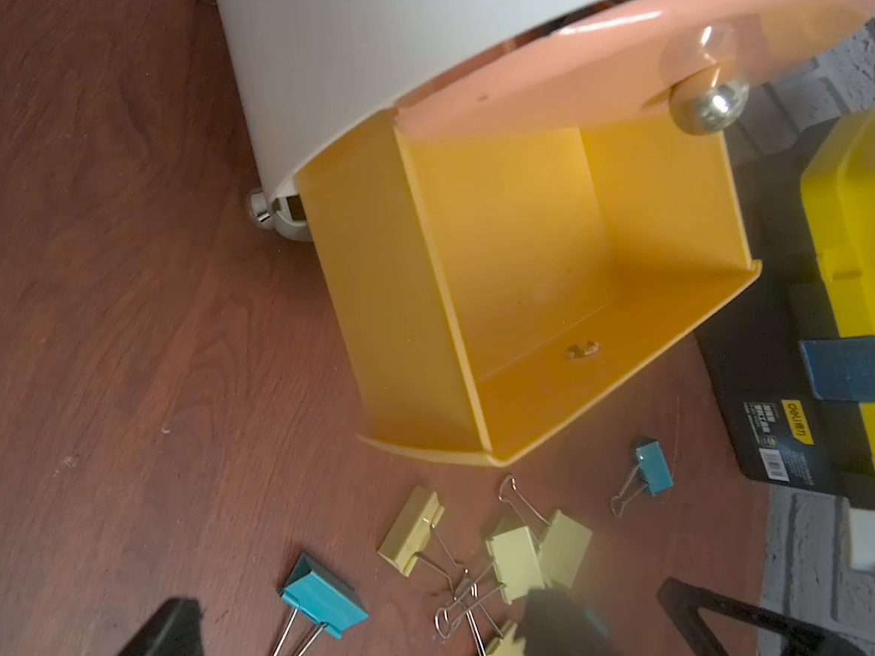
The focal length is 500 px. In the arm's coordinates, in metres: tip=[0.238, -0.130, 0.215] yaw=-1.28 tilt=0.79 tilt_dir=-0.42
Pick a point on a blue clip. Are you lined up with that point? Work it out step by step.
Blue clip: at (311, 593)
Where the gripper would land if lowered straight down: (154, 460)
Error right in the image ≈ 0.087 m
Error up in the image ≈ -0.079 m
Image right, in the arm's axes = (cos(yaw), sin(yaw)) = (cos(-1.28), sin(-1.28)) = (0.287, -0.958)
Image up, in the arm's axes = (-sin(yaw), cos(yaw)) = (0.958, 0.287)
Move = error right × image right + error up × image up = 0.087 × (0.287, -0.958) + (-0.079) × (0.958, 0.287) = (-0.051, -0.106) m
New position = tip + move = (0.238, -0.130) + (-0.051, -0.106) = (0.187, -0.236) m
Length of the move = √((-0.051)² + (-0.106)²) = 0.118 m
Lined up (within 0.02 m)? 0.118 ≥ 0.02, so no
